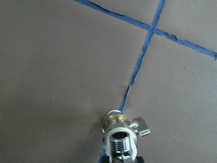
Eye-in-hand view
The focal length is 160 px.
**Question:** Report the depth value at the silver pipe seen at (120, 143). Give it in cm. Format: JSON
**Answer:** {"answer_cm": 17.1}

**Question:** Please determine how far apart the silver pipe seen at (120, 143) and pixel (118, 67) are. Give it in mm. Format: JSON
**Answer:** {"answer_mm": 133}

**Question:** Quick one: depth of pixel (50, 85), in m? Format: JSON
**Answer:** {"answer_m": 0.262}

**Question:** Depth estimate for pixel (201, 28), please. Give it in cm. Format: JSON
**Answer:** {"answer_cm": 27.7}

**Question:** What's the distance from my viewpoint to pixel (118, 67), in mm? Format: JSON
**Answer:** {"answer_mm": 269}

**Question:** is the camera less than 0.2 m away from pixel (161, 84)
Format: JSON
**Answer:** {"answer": false}

